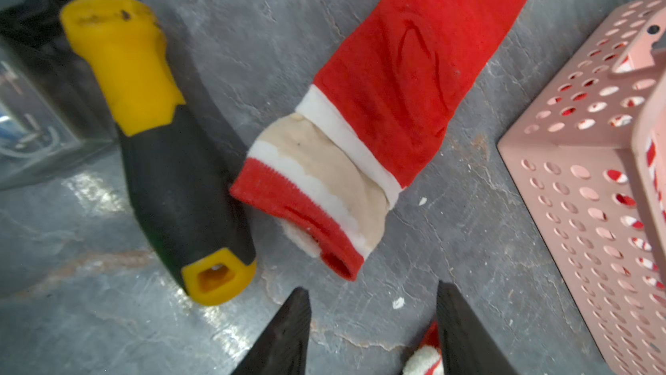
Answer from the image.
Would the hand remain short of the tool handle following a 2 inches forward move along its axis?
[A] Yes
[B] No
[B] No
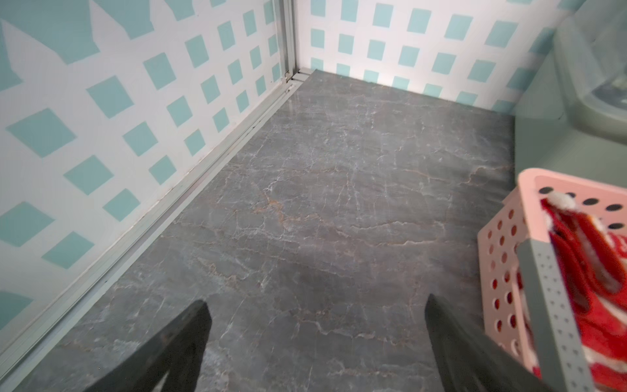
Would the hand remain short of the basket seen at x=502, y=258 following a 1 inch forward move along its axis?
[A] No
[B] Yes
[B] Yes
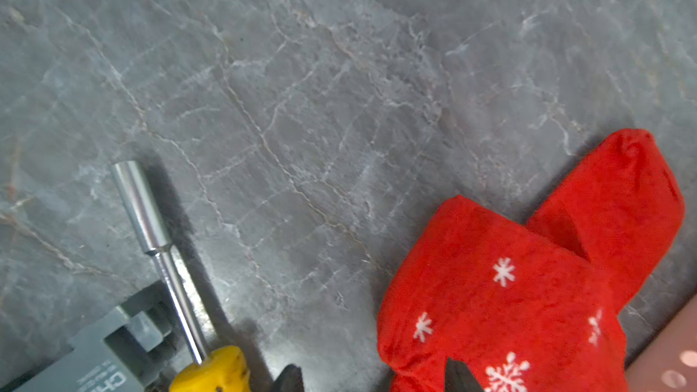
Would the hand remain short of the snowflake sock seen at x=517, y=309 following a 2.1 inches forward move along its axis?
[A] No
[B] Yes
[A] No
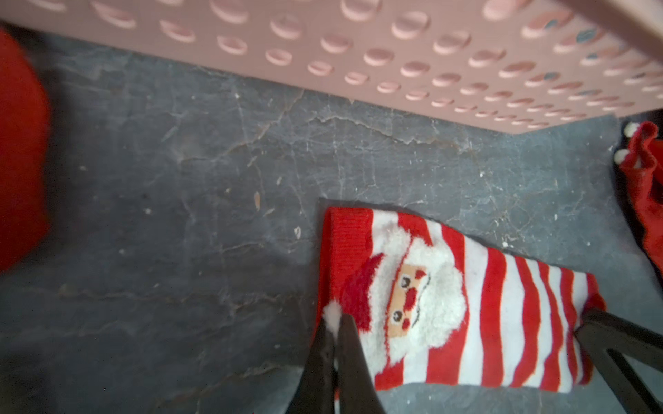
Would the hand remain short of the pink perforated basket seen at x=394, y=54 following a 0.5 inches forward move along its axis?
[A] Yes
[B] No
[A] Yes
